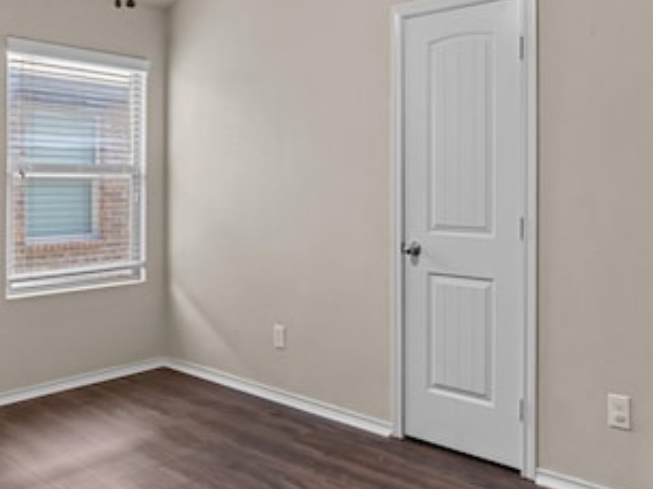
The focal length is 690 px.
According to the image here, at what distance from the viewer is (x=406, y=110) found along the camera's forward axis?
334 cm

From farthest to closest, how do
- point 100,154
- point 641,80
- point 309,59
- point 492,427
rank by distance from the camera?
1. point 100,154
2. point 309,59
3. point 492,427
4. point 641,80

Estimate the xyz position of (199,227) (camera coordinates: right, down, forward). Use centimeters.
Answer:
(-83, -12, 457)

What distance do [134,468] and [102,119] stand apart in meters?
2.32

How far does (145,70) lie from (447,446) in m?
3.07

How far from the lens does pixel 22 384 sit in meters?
4.17

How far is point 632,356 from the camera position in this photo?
2675 millimetres

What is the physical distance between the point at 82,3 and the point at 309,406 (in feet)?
9.25

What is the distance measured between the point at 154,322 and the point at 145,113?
56.5 inches

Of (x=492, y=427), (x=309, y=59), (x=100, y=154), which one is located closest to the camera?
(x=492, y=427)

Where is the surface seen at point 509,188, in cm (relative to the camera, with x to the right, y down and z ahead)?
(81, -25, 299)

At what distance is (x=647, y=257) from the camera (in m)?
2.61

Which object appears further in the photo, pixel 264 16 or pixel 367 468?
pixel 264 16

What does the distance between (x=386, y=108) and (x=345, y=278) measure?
3.05 feet

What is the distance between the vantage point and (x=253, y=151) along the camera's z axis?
13.6 ft

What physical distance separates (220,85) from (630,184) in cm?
261

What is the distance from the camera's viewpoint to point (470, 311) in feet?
10.4

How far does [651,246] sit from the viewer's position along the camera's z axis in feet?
8.53

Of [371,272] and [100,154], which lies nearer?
[371,272]

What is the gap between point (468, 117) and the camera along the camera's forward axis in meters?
3.11

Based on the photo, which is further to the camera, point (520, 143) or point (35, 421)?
point (35, 421)

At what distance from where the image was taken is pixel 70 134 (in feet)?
14.3

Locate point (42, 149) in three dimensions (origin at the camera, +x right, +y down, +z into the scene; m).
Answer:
(-1.73, -0.58, 4.21)
